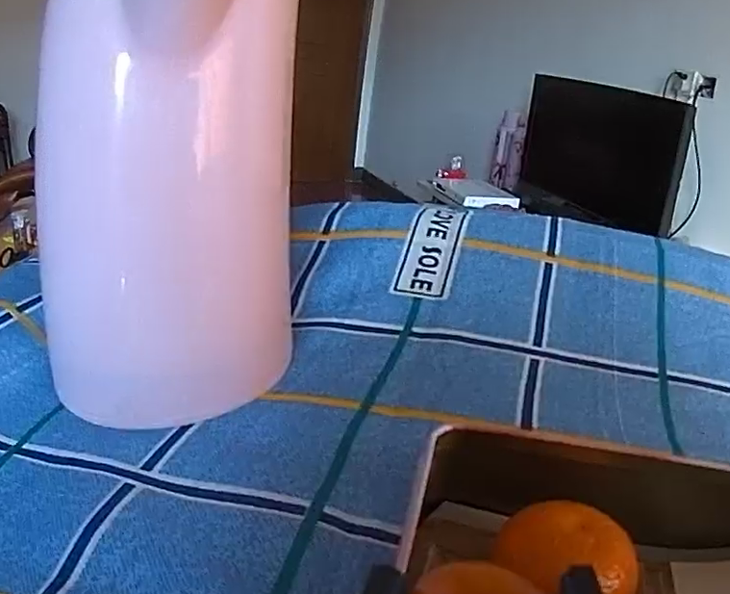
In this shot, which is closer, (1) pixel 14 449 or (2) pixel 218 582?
(2) pixel 218 582

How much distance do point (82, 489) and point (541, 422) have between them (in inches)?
8.42

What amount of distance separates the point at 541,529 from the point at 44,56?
0.27 meters

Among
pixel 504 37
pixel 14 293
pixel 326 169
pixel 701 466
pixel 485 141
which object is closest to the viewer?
pixel 701 466

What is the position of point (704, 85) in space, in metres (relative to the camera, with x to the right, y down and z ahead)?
(0.951, -0.693, 1.474)

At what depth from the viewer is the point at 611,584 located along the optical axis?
14.4cm

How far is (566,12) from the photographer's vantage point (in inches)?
82.97

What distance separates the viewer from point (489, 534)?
7.63 inches

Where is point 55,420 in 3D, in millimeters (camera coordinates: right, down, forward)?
(-158, 51, 264)

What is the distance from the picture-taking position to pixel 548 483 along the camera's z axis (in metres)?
0.19

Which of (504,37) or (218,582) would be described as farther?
(504,37)

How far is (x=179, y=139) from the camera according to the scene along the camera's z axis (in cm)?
22.9

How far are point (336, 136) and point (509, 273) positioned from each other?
13.795 feet

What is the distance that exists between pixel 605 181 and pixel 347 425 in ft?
5.51

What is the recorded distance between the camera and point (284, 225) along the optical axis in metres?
0.30

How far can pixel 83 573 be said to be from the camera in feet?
0.57

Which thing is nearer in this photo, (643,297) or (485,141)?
(643,297)

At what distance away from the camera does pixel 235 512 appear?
20.9 cm

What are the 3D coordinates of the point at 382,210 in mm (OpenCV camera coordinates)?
(11, -62, 420)

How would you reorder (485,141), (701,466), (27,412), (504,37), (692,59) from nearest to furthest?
(701,466) → (27,412) → (692,59) → (504,37) → (485,141)

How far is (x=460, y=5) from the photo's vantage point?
2.95 meters

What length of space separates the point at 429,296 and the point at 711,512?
0.22 meters

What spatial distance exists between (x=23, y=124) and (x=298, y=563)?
413.2 centimetres
